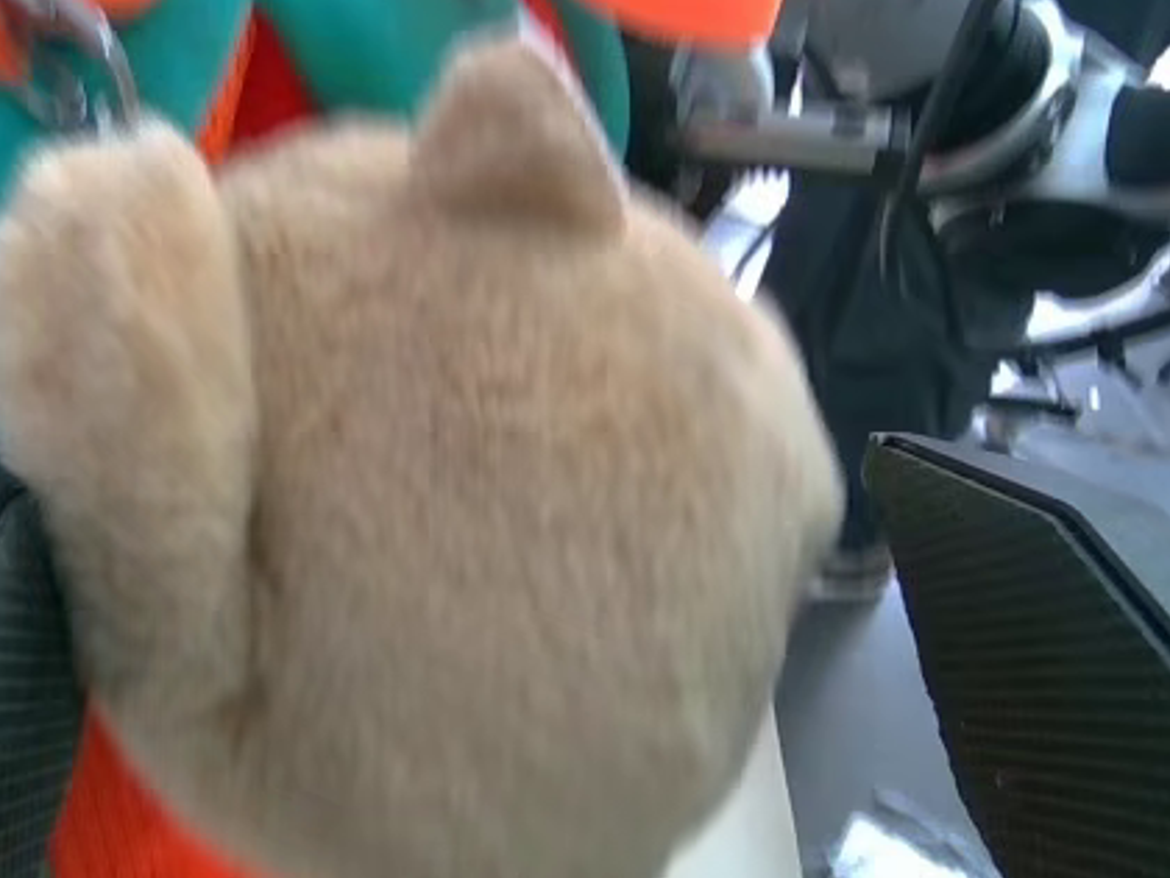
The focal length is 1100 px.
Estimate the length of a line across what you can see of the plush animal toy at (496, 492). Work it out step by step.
Real size ~ 6.4 cm
Opposite edges: (79, 652), (804, 374)
Size in the image = sqrt((804 - 79)**2 + (652 - 374)**2) = 776 px
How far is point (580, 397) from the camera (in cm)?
8.4
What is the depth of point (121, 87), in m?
0.096
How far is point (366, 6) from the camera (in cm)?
11.5
